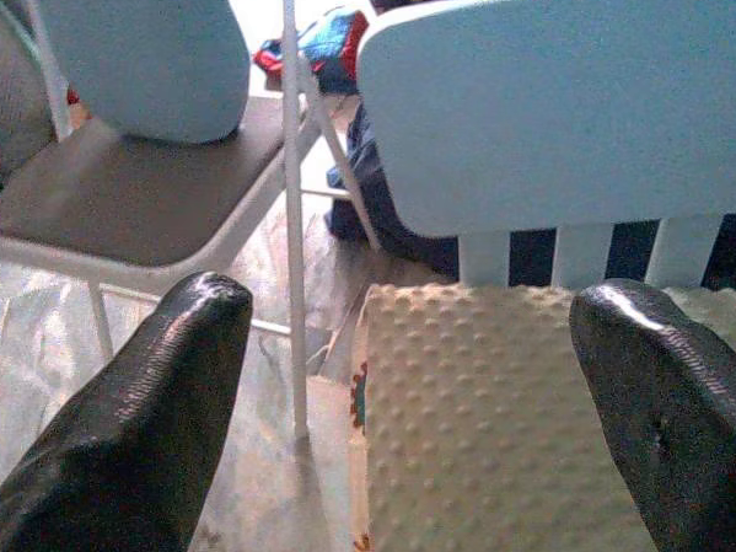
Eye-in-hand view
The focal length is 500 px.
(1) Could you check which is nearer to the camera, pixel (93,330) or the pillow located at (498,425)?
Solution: pillow located at (498,425)
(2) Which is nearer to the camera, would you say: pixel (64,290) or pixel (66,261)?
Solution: pixel (66,261)
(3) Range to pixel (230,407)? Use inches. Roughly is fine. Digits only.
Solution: 4
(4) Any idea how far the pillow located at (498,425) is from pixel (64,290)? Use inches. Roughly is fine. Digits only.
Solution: 43
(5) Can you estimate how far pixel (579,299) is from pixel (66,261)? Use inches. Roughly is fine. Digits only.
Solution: 25
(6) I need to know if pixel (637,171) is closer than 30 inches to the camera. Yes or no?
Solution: yes
